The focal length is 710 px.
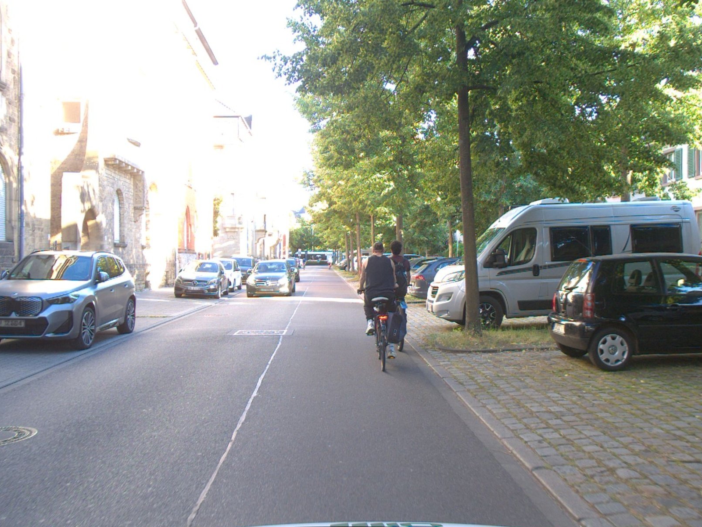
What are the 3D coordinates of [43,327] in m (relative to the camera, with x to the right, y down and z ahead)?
(-4.92, 0.97, 11.32)

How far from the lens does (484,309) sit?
14.0 m

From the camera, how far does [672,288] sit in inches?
420

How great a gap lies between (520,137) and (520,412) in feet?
20.7

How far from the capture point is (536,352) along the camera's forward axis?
1071 centimetres

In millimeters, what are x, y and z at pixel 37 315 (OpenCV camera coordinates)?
(-4981, 790, 11245)

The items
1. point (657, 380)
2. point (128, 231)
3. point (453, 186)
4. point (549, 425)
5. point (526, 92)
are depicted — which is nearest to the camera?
point (549, 425)

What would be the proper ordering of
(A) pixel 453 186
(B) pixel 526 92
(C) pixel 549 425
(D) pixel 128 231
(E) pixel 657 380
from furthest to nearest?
(D) pixel 128 231 → (A) pixel 453 186 → (B) pixel 526 92 → (E) pixel 657 380 → (C) pixel 549 425

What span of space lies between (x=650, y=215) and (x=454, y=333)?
491 cm

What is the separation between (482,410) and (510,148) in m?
5.96

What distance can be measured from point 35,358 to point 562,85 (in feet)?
32.6

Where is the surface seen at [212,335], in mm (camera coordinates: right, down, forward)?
(-2607, 1292, 13331)

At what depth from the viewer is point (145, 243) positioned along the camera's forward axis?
32274 millimetres

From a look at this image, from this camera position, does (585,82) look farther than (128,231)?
No

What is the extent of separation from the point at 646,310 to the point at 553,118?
370cm

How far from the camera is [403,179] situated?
77.3ft

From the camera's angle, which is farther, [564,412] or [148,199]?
[148,199]

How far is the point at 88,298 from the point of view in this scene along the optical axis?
39.1ft

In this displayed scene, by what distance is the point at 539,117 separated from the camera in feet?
37.1

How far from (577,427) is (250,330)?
29.8 feet

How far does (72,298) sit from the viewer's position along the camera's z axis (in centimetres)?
1163

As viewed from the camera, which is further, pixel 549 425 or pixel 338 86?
pixel 338 86

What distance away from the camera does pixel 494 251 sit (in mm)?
14022
